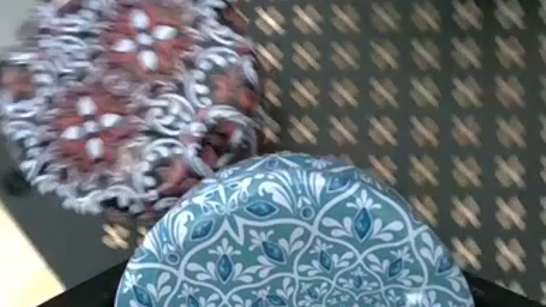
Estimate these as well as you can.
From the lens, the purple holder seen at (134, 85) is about 98 mm away.
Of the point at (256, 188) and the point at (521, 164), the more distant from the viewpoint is the point at (521, 164).
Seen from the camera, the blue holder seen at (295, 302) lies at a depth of 74 mm.
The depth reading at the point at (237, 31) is 101 mm.
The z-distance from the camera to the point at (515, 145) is 260 mm.
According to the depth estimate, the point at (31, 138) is 100 mm from the camera.
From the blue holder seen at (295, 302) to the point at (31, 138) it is 70 mm.
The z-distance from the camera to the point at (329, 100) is 268 mm.
